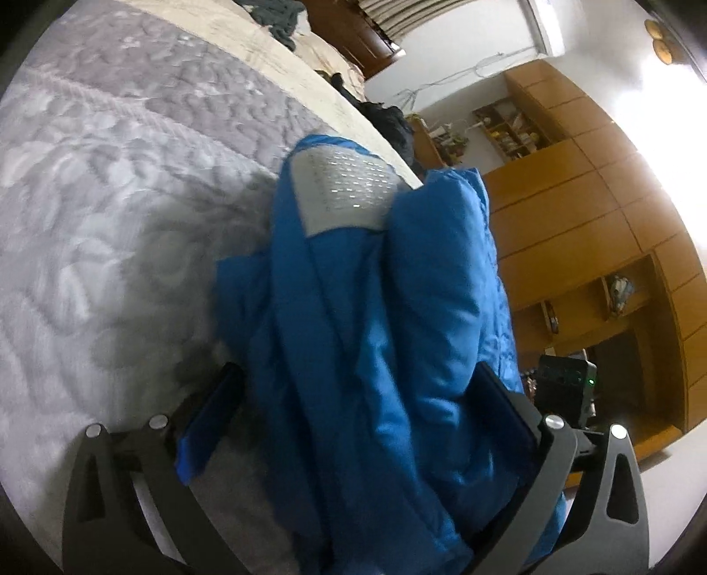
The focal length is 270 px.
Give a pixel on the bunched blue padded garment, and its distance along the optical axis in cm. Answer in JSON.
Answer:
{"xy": [376, 319], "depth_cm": 8.7}

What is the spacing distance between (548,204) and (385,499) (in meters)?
2.112

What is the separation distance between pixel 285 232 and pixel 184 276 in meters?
0.047

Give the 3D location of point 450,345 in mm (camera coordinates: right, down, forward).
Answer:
(31, 18, 85)

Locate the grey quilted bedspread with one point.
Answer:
[97,212]

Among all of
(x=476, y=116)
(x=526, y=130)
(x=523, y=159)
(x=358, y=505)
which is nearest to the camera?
(x=358, y=505)

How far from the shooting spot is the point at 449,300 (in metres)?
0.087

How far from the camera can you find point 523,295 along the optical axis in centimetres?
156.0

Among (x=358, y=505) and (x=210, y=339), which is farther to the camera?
(x=210, y=339)

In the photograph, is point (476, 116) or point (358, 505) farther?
point (476, 116)

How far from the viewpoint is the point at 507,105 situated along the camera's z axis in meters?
2.226

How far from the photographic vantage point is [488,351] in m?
0.106

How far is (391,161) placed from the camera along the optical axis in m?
0.450

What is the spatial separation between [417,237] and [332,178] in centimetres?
4.6

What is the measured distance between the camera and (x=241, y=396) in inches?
3.98

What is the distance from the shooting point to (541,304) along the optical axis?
1.524 m

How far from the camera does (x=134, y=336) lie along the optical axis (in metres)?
0.072

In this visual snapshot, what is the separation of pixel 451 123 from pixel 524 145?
0.892 meters

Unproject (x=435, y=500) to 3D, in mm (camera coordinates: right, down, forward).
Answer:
(26, 70, 68)
